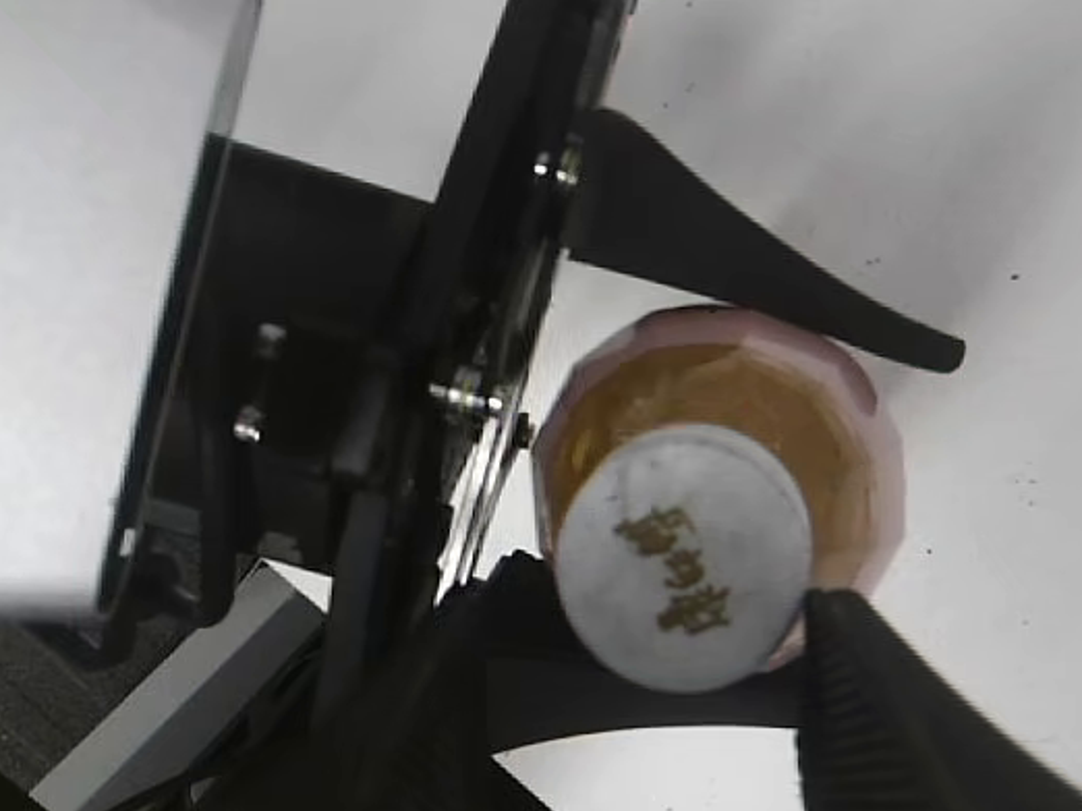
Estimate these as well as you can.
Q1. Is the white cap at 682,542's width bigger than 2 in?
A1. nope

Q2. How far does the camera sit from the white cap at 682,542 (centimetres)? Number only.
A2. 10.7

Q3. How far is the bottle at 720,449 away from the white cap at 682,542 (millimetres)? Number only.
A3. 11

